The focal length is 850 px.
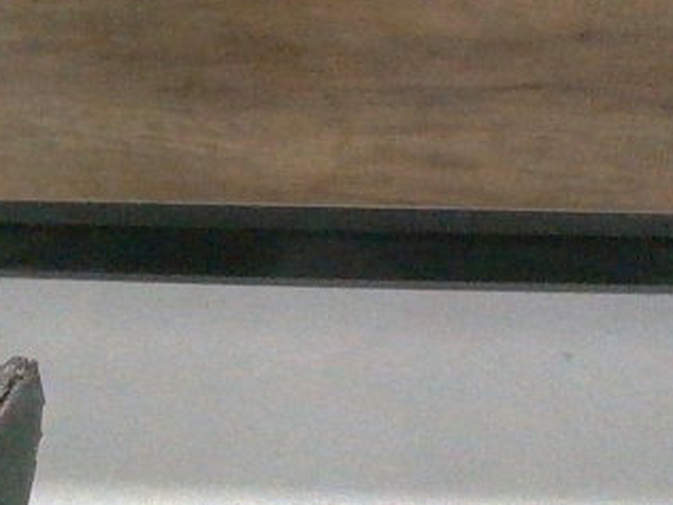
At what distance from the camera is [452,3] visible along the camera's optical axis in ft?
2.465

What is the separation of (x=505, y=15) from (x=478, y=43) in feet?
0.114

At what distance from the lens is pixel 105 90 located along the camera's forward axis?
31.66 inches

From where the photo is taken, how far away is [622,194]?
0.862 meters

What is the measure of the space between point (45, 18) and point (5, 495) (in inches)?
29.65

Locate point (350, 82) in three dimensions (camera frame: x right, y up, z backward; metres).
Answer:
(0.013, 0.161, -0.795)

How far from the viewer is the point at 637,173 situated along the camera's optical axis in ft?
2.780

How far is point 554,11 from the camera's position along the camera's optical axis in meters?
0.755

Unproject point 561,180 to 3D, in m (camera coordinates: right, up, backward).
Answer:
(0.224, 0.073, -0.853)

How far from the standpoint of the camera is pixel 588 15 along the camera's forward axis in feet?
2.487

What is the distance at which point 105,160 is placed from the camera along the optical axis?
2.783 feet

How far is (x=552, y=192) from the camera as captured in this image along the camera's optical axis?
2.824ft

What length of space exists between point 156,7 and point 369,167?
0.840 ft

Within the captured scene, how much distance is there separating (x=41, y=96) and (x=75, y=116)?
0.037 m

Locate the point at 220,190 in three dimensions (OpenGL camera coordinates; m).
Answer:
(-0.119, 0.064, -0.866)

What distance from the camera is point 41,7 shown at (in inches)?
29.85
